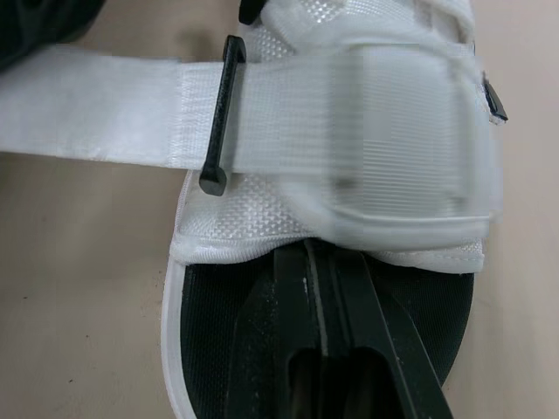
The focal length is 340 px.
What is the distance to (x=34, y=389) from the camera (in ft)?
0.271

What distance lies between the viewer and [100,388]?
0.087 metres

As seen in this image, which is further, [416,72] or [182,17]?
[182,17]

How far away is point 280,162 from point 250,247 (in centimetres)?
2.1

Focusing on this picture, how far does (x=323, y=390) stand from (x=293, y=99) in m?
0.054

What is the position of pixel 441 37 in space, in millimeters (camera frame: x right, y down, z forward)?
(40, -43, 80)

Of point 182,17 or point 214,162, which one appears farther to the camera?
point 182,17

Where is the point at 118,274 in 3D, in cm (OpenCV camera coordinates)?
(-4.7, 1.8, 9.8)

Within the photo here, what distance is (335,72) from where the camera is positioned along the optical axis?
2.61 inches

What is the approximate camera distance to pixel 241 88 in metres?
0.072

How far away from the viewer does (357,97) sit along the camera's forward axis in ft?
0.217

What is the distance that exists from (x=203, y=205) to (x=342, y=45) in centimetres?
4.8

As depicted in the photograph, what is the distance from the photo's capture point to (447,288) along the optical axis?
0.359ft

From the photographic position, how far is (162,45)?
0.431 ft

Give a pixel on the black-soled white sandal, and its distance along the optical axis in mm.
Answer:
[350,201], 66 mm

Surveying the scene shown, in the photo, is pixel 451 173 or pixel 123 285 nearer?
pixel 451 173

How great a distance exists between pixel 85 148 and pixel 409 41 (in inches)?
2.92

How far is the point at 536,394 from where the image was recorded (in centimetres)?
13.2
